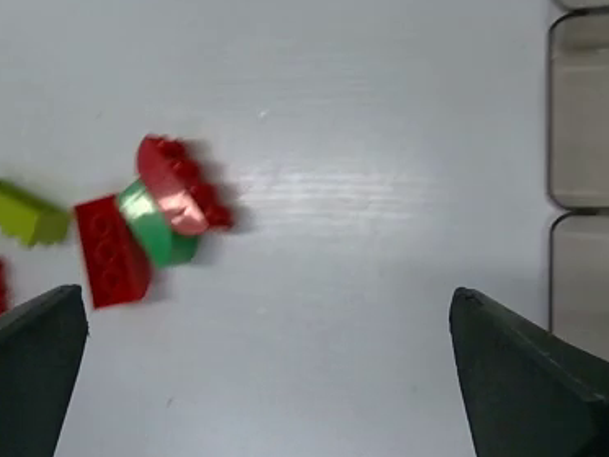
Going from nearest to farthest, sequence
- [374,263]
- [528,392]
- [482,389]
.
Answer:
[528,392], [482,389], [374,263]

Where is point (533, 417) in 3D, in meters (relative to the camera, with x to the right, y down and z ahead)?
(0.035, 0.029, 0.100)

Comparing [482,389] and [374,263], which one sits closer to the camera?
[482,389]

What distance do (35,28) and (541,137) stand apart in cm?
31.4

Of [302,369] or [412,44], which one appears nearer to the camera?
[412,44]

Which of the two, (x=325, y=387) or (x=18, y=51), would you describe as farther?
(x=18, y=51)

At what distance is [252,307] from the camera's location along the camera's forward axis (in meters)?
0.362

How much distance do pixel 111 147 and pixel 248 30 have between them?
0.111m

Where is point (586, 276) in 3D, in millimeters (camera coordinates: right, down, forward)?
(134, 23, 307)

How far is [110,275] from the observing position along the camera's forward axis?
0.367 m

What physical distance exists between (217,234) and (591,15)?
0.731 feet

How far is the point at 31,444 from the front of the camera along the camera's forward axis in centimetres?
12.0

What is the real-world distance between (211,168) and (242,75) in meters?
0.056

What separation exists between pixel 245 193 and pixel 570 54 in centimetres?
18.1

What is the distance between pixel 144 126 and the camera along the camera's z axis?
1.251ft

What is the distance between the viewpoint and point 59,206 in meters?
0.402

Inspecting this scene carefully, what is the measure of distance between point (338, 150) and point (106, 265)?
14.9 centimetres

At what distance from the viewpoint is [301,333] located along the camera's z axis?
0.353 metres

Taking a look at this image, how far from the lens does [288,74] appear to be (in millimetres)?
352

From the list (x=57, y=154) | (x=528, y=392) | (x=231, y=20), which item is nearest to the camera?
(x=528, y=392)

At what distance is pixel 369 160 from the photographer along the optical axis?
0.339 meters

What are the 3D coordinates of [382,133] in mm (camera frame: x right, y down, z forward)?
(41, -50, 337)

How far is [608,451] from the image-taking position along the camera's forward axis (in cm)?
7.6
